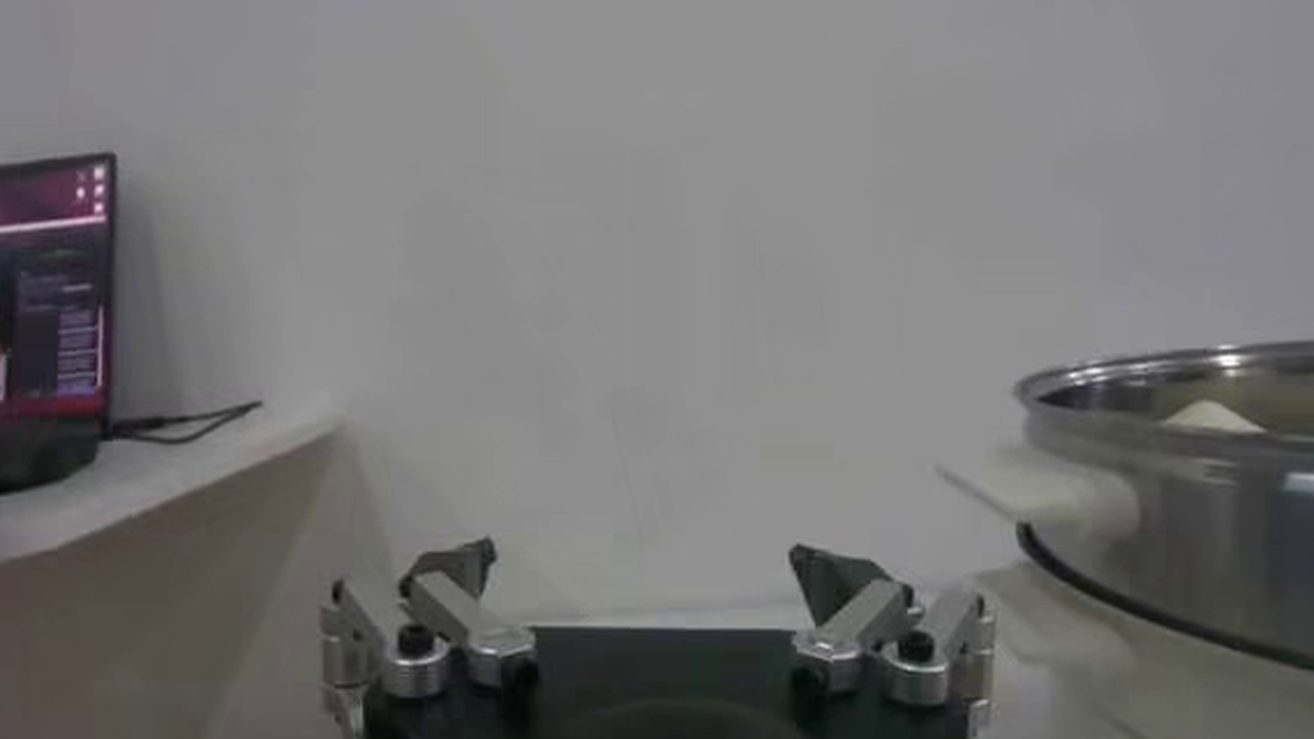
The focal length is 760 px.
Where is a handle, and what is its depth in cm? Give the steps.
Location: (1044, 493)
Opposite edges: (954, 464), (1137, 519)
Size in the image = sqrt((1137 - 954)^2 + (519 - 464)^2) = 191 px
Real size: about 7.8 cm
Depth = focal length * real size / size in the image = 760 * 7.8 / 191 = 31.0 cm
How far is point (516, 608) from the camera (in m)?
0.70
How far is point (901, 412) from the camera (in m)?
0.65
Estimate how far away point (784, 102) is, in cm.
63.3
